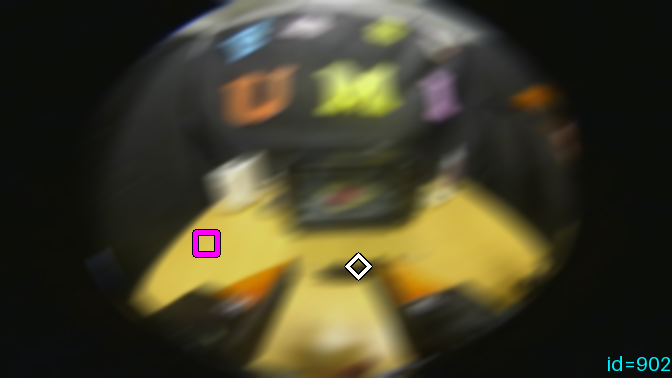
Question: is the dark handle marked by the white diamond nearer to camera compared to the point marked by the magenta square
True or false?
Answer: true

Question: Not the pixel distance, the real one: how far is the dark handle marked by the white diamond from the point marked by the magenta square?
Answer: about 15.4 in

